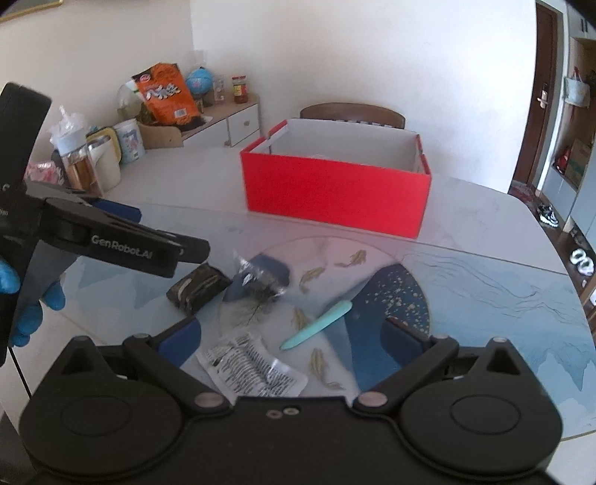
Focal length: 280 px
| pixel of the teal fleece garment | No teal fleece garment in this image |
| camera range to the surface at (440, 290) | 322 mm |
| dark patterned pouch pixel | (197, 287) |
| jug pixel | (101, 164) |
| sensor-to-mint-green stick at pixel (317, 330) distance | 285 mm |
